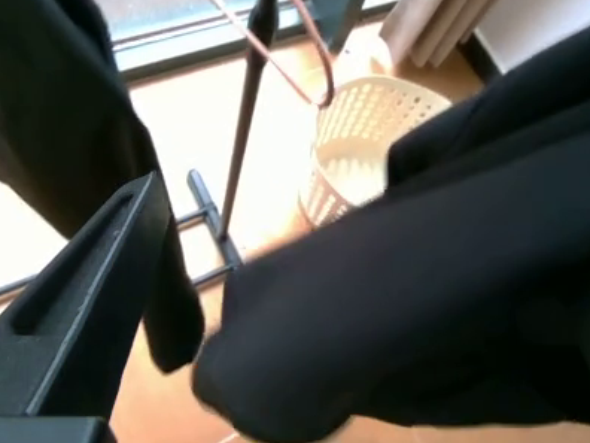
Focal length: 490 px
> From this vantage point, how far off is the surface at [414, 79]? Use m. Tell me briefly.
Approximately 1.58 m.
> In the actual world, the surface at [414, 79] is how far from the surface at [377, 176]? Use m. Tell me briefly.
Around 0.41 m, point to point.
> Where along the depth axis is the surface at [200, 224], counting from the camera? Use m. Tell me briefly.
I'd say 1.29 m.
